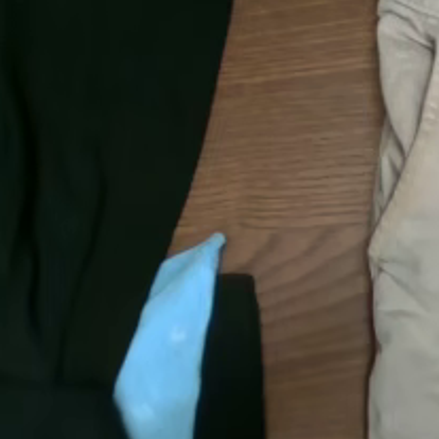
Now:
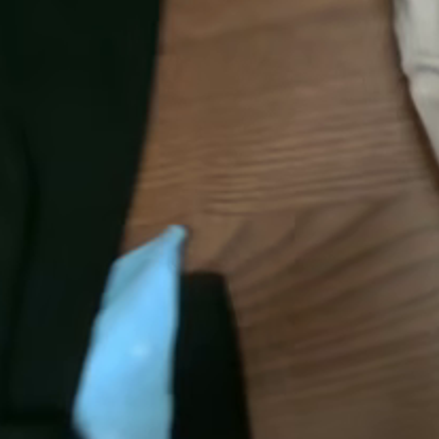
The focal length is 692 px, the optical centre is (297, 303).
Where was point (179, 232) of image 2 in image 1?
[220, 238]
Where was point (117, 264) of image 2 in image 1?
[165, 263]
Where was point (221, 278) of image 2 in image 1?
[252, 279]
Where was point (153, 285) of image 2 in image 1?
[195, 281]
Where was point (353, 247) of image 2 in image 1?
[363, 260]
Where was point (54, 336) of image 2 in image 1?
[105, 319]
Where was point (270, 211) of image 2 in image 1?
[296, 227]
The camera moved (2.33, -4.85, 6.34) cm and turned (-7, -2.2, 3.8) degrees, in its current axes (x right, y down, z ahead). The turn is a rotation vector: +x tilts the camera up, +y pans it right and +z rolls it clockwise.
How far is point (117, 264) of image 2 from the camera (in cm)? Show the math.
Match in image 1: (165, 263)
Lens distortion: small
With the camera's turn undone = (165, 263) rotated by (7, 2.2, -3.8) degrees = (186, 186)
Shift in y = 186 - 264 = -78 px
Pixels from centre = 186 - 303 = -117 px
Depth = (focal length * move down - pixels from centre * move ahead) / shift = (692 * (-4.85) - (-117) * 6.34) / (-78) = (-3356.2 - (-741.78)) / (-78) = -2614.42 / (-78) = 33.5 cm
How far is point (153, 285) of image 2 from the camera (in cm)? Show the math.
Match in image 1: (195, 281)
Lens distortion: small
With the camera's turn undone = (195, 281) rotated by (7, 2.2, -3.8) degrees = (217, 202)
Shift in y = 202 - 285 = -83 px
Pixels from centre = 202 - 303 = -101 px
Depth = (focal length * move down - pixels from centre * move ahead) / shift = (692 * (-4.85) - (-101) * 6.34) / (-83) = (-3356.2 - (-640.34)) / (-83) = -2715.86 / (-83) = 32.7 cm
